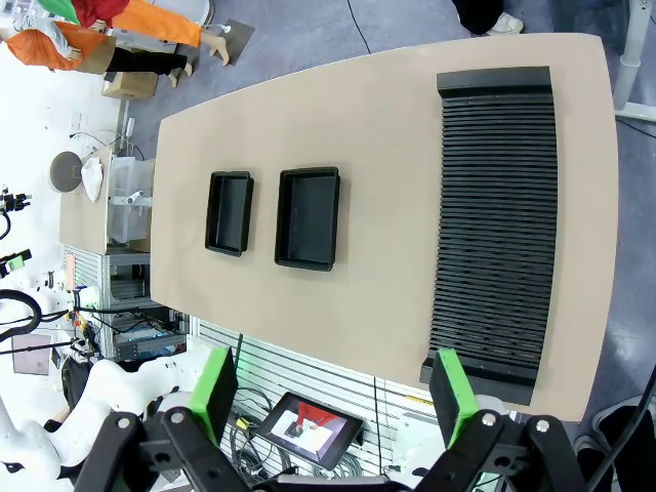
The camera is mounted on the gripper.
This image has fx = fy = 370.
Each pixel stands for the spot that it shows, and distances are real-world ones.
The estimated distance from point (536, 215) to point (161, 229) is 101.1 cm.
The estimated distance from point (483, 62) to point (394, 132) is 20.0 cm.
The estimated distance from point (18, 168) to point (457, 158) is 358.3 cm.
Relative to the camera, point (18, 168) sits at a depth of 240.3 cm.
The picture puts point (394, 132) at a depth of 60.3 cm.
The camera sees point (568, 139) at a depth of 43.2 cm.
